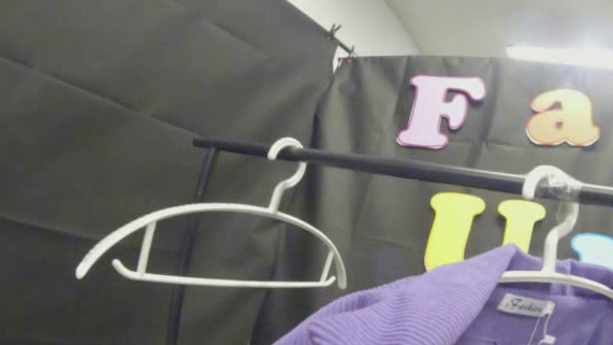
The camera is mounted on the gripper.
**From the camera, how far is the black rail at <413, 174>? Use a full sentence.**
The black rail at <413, 174> is at a depth of 30.9 cm.

**The spot at pixel <515, 1> or the spot at pixel <559, 181>, farther from camera? Use a full sentence.**
Depth comparison of the spot at pixel <515, 1> and the spot at pixel <559, 181>: the farther is the spot at pixel <515, 1>.

**Tell me the distance from the viewpoint to the spot at pixel <156, 160>. Use a full sentence.**
Looking through the camera, the spot at pixel <156, 160> is about 91.4 cm away.

**Report the depth value at the spot at pixel <539, 120>. Use a full sentence.**
The distance from the camera to the spot at pixel <539, 120> is 90.8 cm.

**From the camera's point of view, is the spot at pixel <422, 177> more than 13 cm away? Yes or no?**
yes

**In this picture, how far from the camera is the spot at pixel <500, 40>? Use a full sentence.**
The distance between the lens and the spot at pixel <500, 40> is 252.7 cm.

